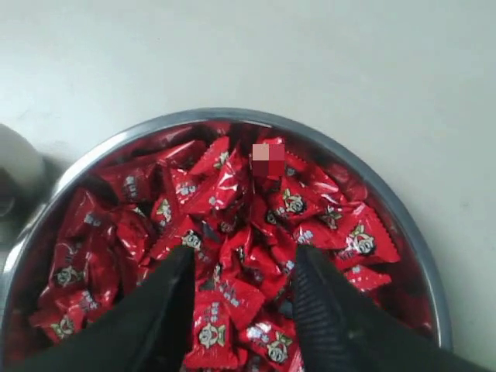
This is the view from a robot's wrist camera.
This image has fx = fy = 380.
[request] how far do the fingers have to go forward to get to the cup at (14, 166)
[reply] The cup at (14, 166): 10 centimeters.
[request] how far do the fingers have to go forward to get to the red candies at (225, 187)
[reply] The red candies at (225, 187): 9 centimeters.
[request] Check whether the cup at (14, 166) lies right of the TCP.
[reply] No
